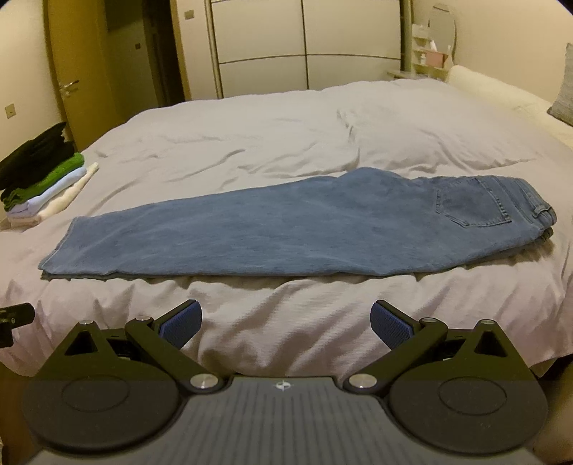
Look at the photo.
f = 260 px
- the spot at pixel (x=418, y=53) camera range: 143 centimetres
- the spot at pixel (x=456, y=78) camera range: 105 centimetres
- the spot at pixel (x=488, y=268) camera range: 29 centimetres
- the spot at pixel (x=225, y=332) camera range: 29 centimetres
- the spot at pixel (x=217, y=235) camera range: 37 centimetres
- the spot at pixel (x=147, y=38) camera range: 208 centimetres
